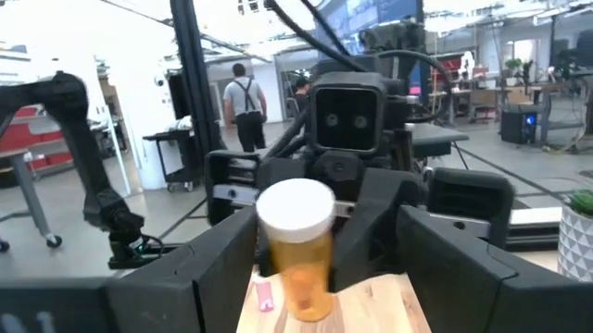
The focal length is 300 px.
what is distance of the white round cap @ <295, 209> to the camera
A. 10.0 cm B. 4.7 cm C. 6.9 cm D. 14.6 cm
A
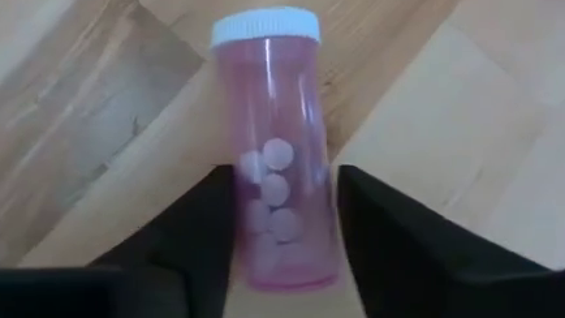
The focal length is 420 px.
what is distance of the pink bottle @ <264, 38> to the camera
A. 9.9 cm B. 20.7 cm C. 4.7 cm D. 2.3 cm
A
